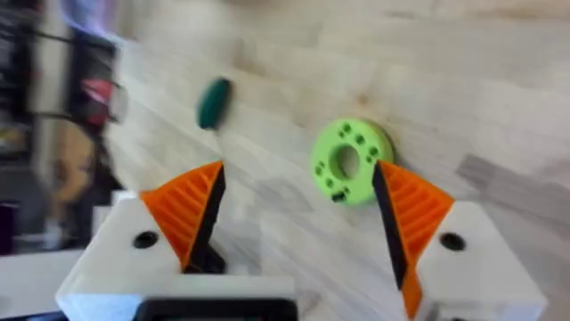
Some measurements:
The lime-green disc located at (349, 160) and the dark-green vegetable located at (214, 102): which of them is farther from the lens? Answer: The dark-green vegetable
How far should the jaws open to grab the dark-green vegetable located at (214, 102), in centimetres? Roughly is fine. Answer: ~4 centimetres
